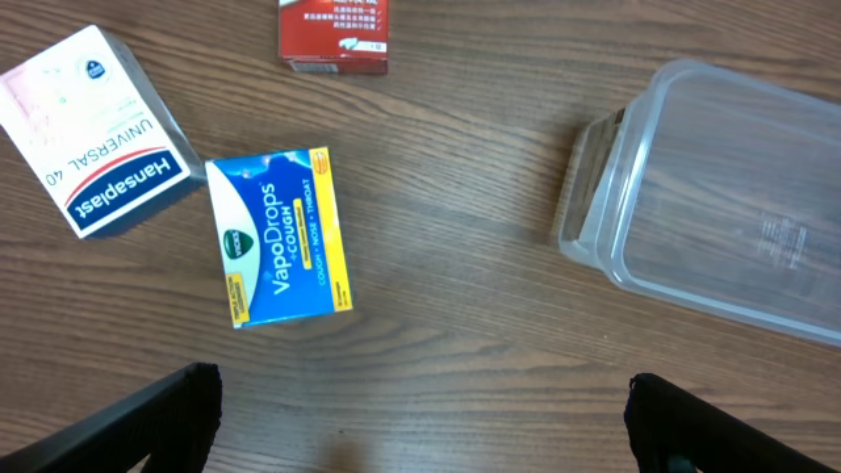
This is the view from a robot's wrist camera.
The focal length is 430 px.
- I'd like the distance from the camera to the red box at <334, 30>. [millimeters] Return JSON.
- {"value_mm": 276}
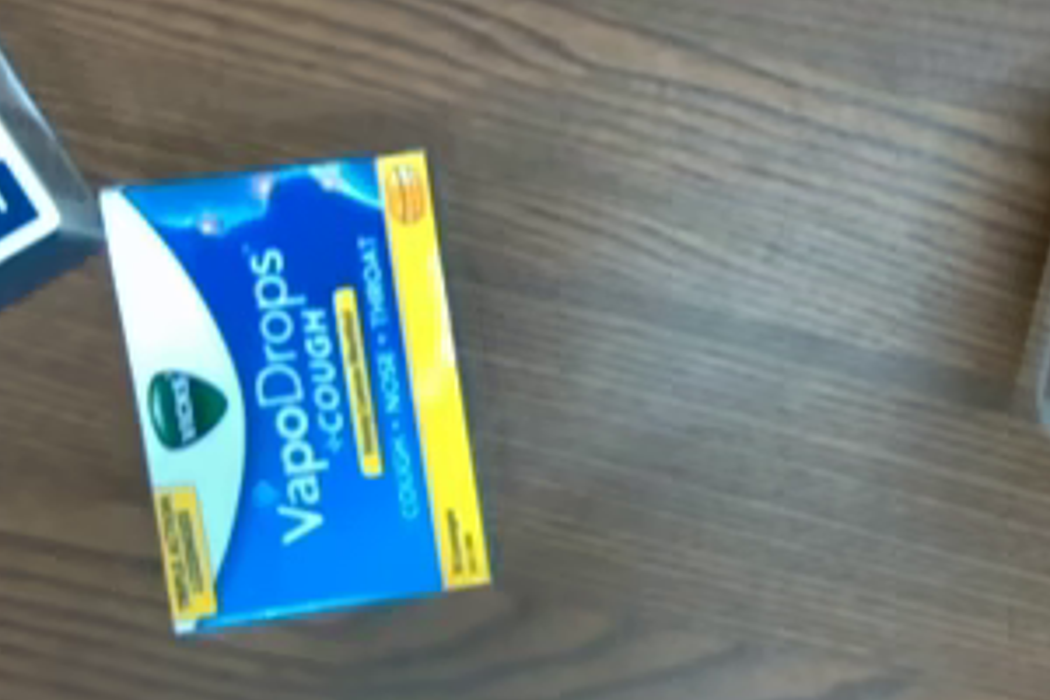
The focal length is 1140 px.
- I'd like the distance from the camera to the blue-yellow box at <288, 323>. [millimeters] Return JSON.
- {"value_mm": 282}
